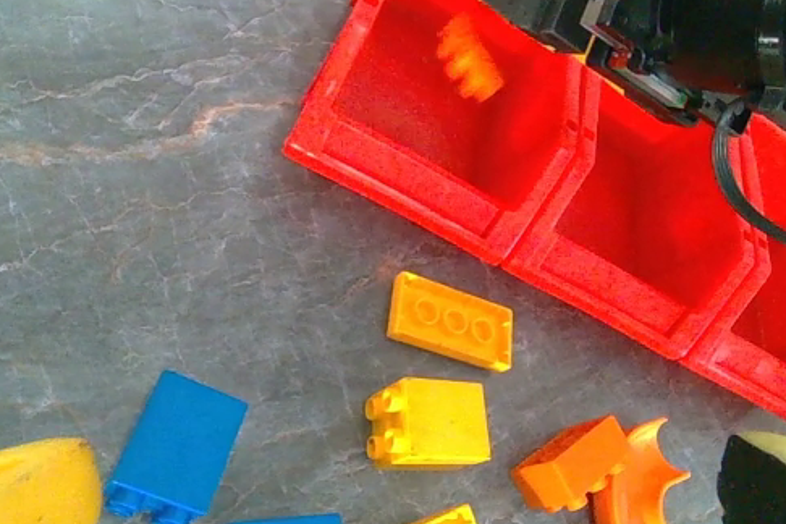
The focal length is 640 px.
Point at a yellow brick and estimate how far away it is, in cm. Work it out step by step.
Location: (427, 421)
Opposite edges: (372, 422), (485, 422)
Size in pixels = 485 - 372 = 113 px
Physical size: about 4.7 cm
Distance = focal length * physical size / size in pixels = 640 * 4.7 / 113 = 26.6 cm
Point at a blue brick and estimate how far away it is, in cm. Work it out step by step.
Location: (165, 477)
Opposite edges: (130, 436), (221, 475)
Size in pixels = sqrt((221 - 130)^2 + (475 - 436)^2) = 99 px
Physical size: about 3.1 cm
Distance = focal length * physical size / size in pixels = 640 * 3.1 / 99 = 20.0 cm
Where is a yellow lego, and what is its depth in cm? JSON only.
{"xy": [439, 319], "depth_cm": 30.5}
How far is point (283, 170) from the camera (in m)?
0.31
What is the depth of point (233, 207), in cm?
29.1
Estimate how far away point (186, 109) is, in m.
0.30
